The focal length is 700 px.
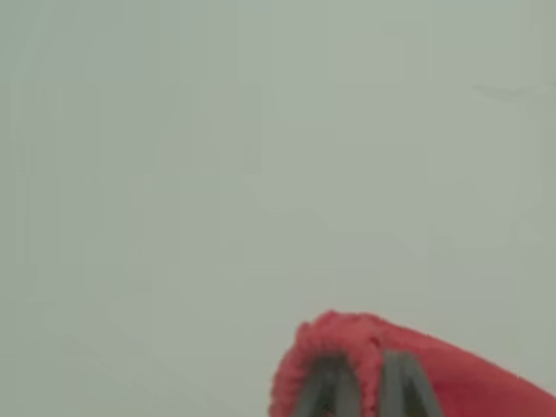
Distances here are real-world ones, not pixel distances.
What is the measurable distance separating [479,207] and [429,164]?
63 mm

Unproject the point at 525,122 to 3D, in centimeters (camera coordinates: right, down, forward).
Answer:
(17.8, -6.2, 50.0)

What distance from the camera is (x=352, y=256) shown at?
0.391 meters

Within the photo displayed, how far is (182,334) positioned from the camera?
357mm

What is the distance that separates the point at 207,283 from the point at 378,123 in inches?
5.28

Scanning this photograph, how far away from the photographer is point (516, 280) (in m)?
0.487

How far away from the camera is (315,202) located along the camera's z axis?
389 mm

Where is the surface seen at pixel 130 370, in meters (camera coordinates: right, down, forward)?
(-0.074, 0.081, 0.345)

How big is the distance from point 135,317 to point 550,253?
0.330 meters

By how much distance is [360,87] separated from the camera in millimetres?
403

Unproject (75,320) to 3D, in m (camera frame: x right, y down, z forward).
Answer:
(-0.097, 0.054, 0.335)

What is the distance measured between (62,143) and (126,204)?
39 millimetres

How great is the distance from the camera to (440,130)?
0.428 metres

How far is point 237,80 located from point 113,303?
0.132m

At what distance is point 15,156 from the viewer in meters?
0.327

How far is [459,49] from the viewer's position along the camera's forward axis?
1.434ft

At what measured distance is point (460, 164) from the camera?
1.458 feet

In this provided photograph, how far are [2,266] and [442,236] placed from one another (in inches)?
9.74
